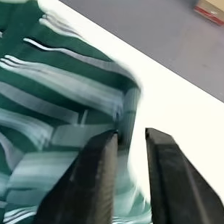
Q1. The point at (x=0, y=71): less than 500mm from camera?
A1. yes

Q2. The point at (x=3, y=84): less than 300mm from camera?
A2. yes

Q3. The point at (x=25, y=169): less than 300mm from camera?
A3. yes

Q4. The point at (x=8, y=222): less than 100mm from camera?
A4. no

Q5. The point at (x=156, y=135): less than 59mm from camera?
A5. no

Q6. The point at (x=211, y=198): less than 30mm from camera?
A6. no

